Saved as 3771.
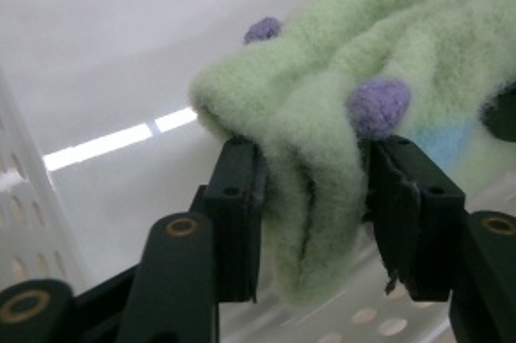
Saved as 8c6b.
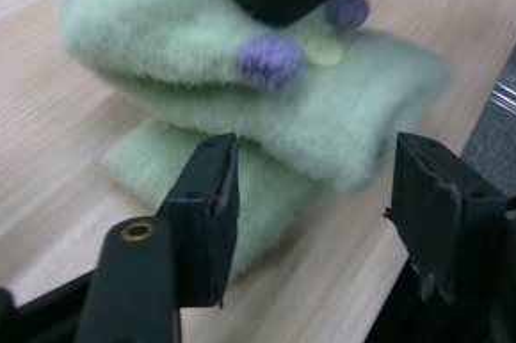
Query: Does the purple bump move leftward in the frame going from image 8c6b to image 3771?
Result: No
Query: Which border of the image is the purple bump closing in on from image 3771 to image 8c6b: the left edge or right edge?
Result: Left edge
